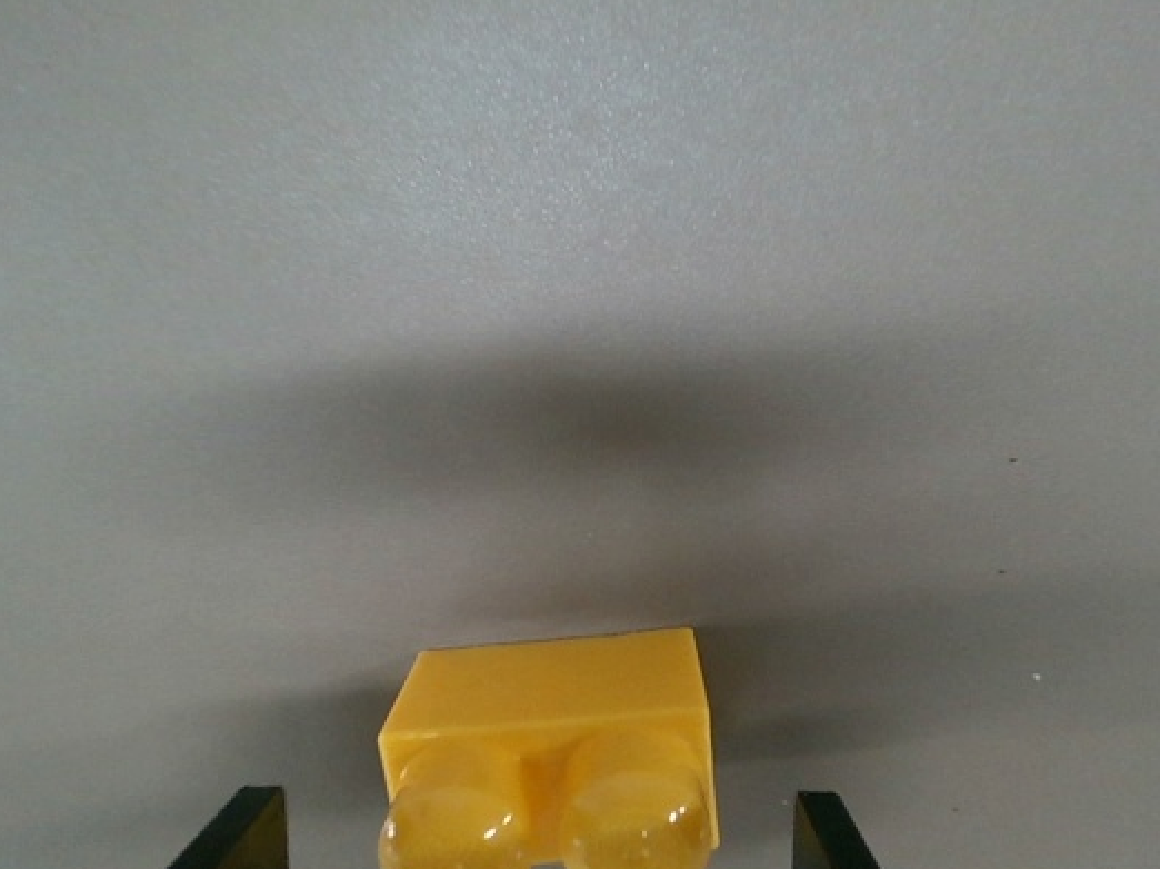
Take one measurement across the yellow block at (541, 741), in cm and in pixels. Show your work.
Physical size ~ 4.5 cm
Edge pixels: (534, 644), (550, 861)
Size in the image = sqrt((550 - 534)**2 + (861 - 644)**2) = 218 px
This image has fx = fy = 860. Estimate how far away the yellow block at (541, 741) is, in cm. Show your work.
Depth = focal length * physical size / size in the image = 860 * 4.5 / 218 = 17.8 cm
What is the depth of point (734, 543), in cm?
18.9
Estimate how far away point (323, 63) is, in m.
0.17
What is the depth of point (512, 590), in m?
0.19
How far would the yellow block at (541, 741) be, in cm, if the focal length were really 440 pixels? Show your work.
Depth = focal length * physical size / size in the image = 440 * 4.5 / 218 = 9.1 cm
